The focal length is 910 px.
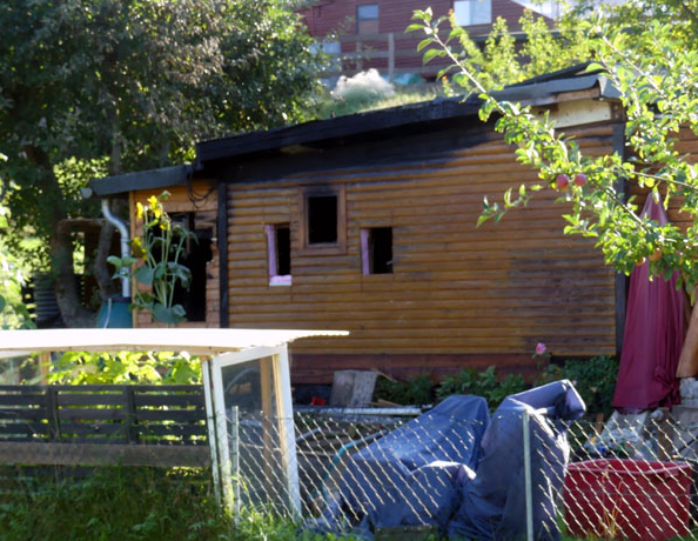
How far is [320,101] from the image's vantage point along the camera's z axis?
27232 mm

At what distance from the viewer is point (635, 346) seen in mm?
10746

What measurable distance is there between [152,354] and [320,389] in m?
5.32

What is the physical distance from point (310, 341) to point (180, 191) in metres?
3.35

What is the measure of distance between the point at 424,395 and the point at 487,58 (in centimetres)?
2015

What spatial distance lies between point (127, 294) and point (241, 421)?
951cm

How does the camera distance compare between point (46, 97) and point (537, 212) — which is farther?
point (46, 97)

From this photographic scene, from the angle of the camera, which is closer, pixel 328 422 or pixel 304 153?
pixel 328 422

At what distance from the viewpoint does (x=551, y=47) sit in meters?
25.4

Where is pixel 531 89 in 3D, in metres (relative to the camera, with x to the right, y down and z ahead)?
(2.28, -2.25, 11.29)

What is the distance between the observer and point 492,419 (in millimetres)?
6714

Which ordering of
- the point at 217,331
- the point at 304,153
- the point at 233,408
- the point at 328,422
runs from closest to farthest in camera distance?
1. the point at 233,408
2. the point at 217,331
3. the point at 328,422
4. the point at 304,153

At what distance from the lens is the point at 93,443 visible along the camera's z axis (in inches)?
258

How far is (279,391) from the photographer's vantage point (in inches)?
279

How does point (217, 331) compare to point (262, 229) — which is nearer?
point (217, 331)

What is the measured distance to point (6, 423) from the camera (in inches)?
269

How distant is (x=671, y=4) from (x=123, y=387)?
1760 centimetres

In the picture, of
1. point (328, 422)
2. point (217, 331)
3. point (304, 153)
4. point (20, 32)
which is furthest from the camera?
point (20, 32)

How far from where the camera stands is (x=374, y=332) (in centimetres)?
1303

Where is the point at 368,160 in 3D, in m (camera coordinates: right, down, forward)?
(0.28, -1.58, 13.05)

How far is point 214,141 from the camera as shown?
13.2 metres

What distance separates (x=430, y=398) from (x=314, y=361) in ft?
6.39

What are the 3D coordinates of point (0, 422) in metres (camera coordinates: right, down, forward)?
(-2.63, 1.15, 6.84)
